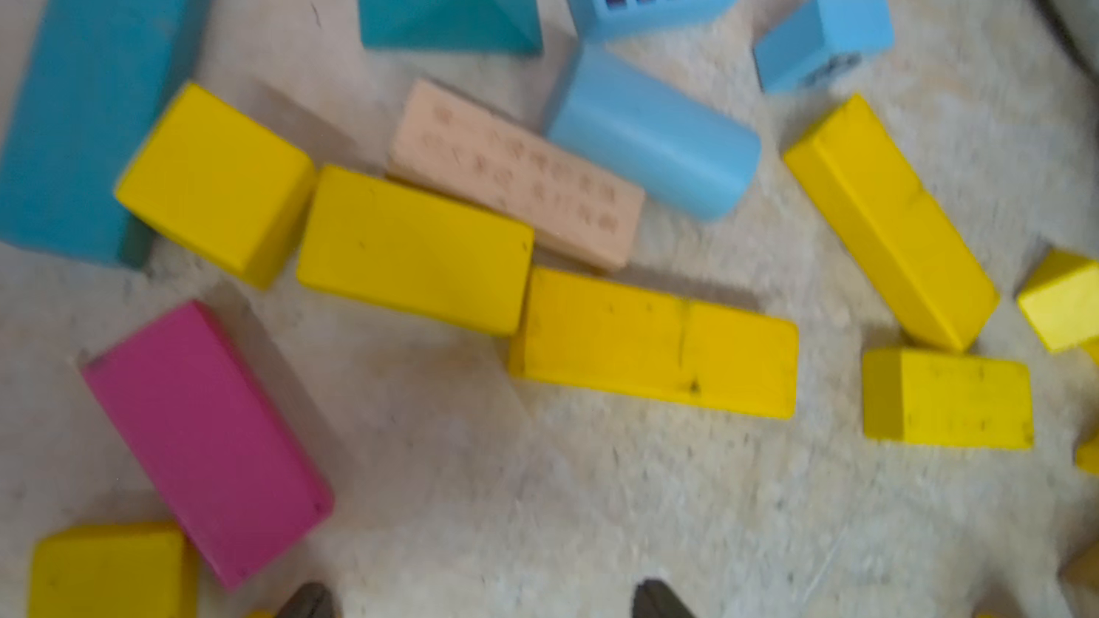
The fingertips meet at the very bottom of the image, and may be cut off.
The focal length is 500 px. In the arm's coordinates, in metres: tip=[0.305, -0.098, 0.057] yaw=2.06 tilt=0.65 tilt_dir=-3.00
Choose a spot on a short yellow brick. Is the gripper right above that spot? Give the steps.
Short yellow brick: at (218, 185)
Where the gripper would land: (437, 539)
Gap right in the picture ≈ -0.055 m
Gap up in the picture ≈ 0.080 m
Picture right, in the arm's axes = (cos(yaw), sin(yaw)) = (cos(2.06), sin(2.06)) = (-0.470, 0.883)
Picture up, in the arm's axes = (-sin(yaw), cos(yaw)) = (-0.883, -0.470)
Move = gap right × picture right + gap up × picture up = -0.055 × (-0.470, 0.883) + 0.080 × (-0.883, -0.470) = (-0.045, -0.086) m
Target = tip + move = (0.305, -0.098) + (-0.045, -0.086) = (0.260, -0.184) m
Length of the move = √((-0.045)² + (-0.086)²) = 0.097 m
Lined up (within 0.02 m)? 0.097 ≥ 0.02, so no
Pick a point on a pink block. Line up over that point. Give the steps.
Pink block: at (174, 384)
Where the gripper would land: (437, 539)
Gap right in the picture ≈ -0.065 m
Gap up in the picture ≈ 0.040 m
Picture right, in the arm's axes = (cos(yaw), sin(yaw)) = (cos(2.06), sin(2.06)) = (-0.470, 0.883)
Picture up, in the arm's axes = (-sin(yaw), cos(yaw)) = (-0.883, -0.470)
Move = gap right × picture right + gap up × picture up = -0.065 × (-0.470, 0.883) + 0.040 × (-0.883, -0.470) = (-0.005, -0.076) m
Target = tip + move = (0.305, -0.098) + (-0.005, -0.076) = (0.300, -0.174) m
Length of the move = √((-0.005)² + (-0.076)²) = 0.076 m
Lined up already (within 0.02 m)? 0.076 ≥ 0.02, so no
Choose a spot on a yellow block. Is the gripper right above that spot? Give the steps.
Yellow block: at (853, 172)
Where the gripper would land: (437, 539)
Gap right in the picture ≈ 0.141 m
Gap up in the picture ≈ 0.109 m
Picture right, in the arm's axes = (cos(yaw), sin(yaw)) = (cos(2.06), sin(2.06)) = (-0.470, 0.883)
Picture up, in the arm's axes = (-sin(yaw), cos(yaw)) = (-0.883, -0.470)
Move = gap right × picture right + gap up × picture up = 0.141 × (-0.470, 0.883) + 0.109 × (-0.883, -0.470) = (-0.163, 0.073) m
Target = tip + move = (0.305, -0.098) + (-0.163, 0.073) = (0.142, -0.025) m
Length of the move = √((-0.163)² + 0.073²) = 0.179 m
Lined up (within 0.02 m)? 0.179 ≥ 0.02, so no
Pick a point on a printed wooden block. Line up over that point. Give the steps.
Printed wooden block: at (465, 154)
Where the gripper would land: (437, 539)
Gap right in the picture ≈ 0.003 m
Gap up in the picture ≈ 0.100 m
Picture right, in the arm's axes = (cos(yaw), sin(yaw)) = (cos(2.06), sin(2.06)) = (-0.470, 0.883)
Picture up, in the arm's axes = (-sin(yaw), cos(yaw)) = (-0.883, -0.470)
Move = gap right × picture right + gap up × picture up = 0.003 × (-0.470, 0.883) + 0.100 × (-0.883, -0.470) = (-0.090, -0.044) m
Target = tip + move = (0.305, -0.098) + (-0.090, -0.044) = (0.215, -0.142) m
Length of the move = √((-0.090)² + (-0.044)²) = 0.100 m
Lined up already (within 0.02 m)? 0.100 ≥ 0.02, so no
